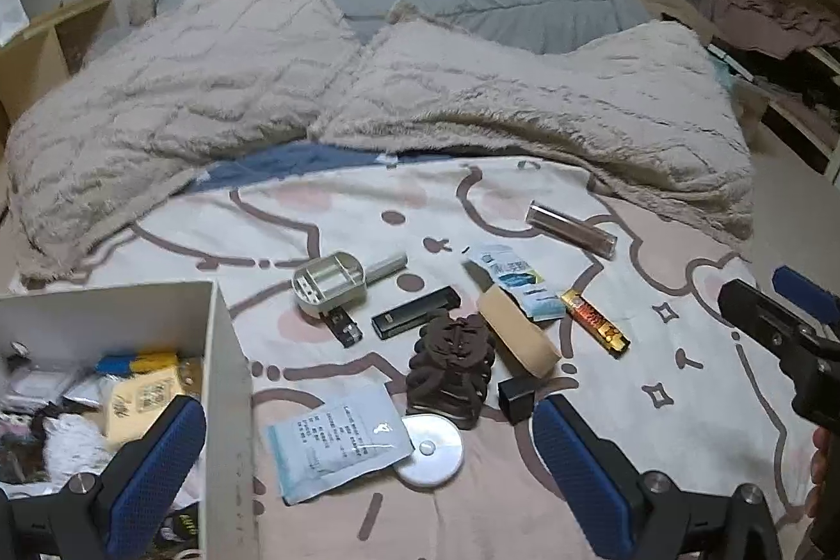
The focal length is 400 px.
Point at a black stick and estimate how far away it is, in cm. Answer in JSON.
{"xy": [415, 312], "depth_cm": 33.0}
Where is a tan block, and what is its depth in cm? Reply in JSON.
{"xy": [517, 331], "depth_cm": 28.2}
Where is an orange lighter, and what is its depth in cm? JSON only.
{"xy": [594, 322], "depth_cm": 30.7}
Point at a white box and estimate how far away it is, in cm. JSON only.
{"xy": [226, 360], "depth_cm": 22.7}
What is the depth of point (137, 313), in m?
0.241
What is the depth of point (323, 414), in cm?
27.3
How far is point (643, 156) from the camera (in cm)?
38.7
